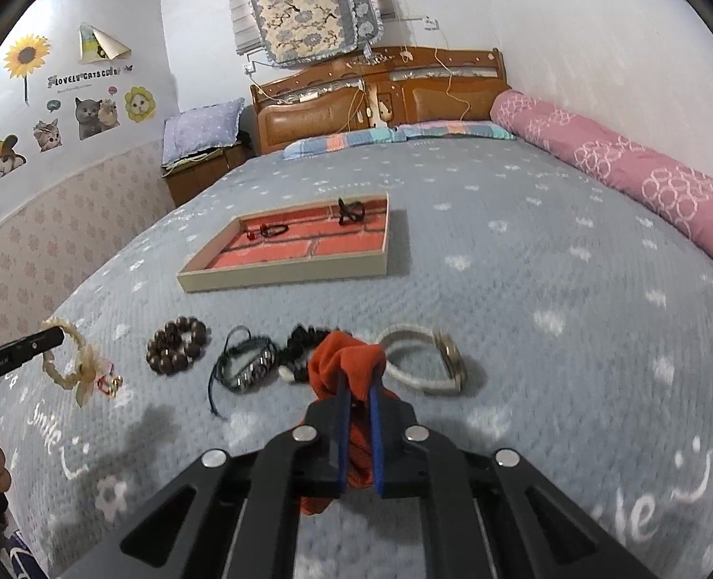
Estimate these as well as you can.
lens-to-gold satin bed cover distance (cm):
Gold satin bed cover not found.
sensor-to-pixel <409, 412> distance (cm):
8.5
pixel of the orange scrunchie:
<345, 363>
